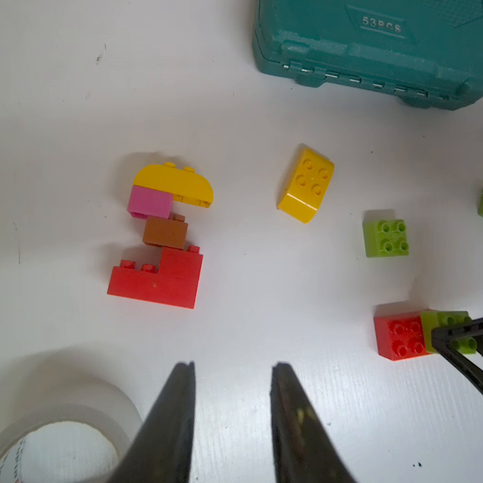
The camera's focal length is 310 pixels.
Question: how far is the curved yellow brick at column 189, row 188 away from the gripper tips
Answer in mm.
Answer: 168

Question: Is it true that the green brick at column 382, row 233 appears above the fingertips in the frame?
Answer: yes

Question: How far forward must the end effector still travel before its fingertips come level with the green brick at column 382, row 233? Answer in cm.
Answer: 17.9

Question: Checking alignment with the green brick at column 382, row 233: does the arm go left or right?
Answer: right

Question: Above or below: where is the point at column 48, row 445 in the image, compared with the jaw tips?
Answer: below

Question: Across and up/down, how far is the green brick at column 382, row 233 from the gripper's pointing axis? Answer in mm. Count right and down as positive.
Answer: [135, 63]

